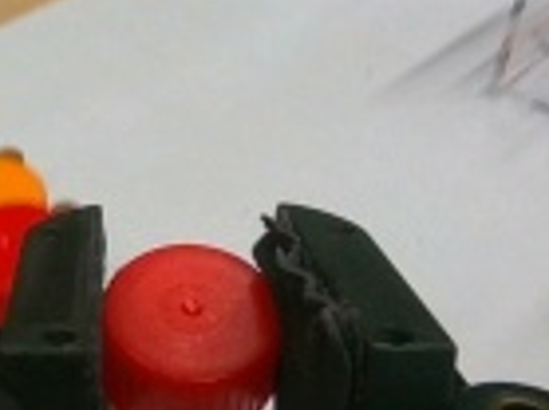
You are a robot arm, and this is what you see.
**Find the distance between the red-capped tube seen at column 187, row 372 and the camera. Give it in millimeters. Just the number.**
85

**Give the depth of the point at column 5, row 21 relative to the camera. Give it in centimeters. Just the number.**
45.2

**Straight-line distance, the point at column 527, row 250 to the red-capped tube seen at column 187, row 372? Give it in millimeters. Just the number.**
255

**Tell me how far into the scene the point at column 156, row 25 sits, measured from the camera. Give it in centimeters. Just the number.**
41.9

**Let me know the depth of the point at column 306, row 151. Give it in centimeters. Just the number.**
35.5

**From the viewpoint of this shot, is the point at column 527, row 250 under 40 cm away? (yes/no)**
yes

